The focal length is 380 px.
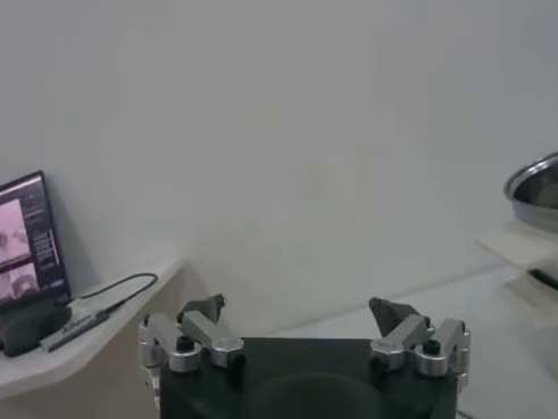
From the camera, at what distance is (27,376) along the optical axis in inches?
15.94

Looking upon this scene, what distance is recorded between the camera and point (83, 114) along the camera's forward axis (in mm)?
733

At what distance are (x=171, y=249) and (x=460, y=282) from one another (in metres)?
0.550

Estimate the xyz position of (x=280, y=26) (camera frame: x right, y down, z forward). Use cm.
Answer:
(0.2, -31.7, 65.5)

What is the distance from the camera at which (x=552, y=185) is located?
42.1 cm

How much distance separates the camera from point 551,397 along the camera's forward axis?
37.9cm

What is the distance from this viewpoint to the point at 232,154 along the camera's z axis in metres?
0.703

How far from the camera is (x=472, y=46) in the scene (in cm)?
61.7

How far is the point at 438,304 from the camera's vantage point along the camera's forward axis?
62.2 centimetres

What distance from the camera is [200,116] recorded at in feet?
2.300

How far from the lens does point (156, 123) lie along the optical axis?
28.16 inches

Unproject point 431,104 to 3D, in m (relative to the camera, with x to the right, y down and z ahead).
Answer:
(0.261, -0.180, 0.641)

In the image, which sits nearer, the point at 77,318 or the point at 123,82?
the point at 77,318

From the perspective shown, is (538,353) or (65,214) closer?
(538,353)

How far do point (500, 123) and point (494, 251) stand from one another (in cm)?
39.6

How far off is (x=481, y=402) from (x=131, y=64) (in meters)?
0.756

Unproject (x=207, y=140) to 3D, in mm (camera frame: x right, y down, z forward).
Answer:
(-134, -128, 706)

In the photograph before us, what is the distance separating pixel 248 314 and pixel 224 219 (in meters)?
0.197

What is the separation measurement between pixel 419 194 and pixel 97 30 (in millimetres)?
666

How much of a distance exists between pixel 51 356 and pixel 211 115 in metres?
0.456

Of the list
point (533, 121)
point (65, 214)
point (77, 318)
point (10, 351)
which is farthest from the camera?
point (65, 214)

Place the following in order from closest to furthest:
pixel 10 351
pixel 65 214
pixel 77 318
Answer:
pixel 10 351 < pixel 77 318 < pixel 65 214

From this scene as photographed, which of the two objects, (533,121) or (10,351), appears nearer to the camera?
(10,351)
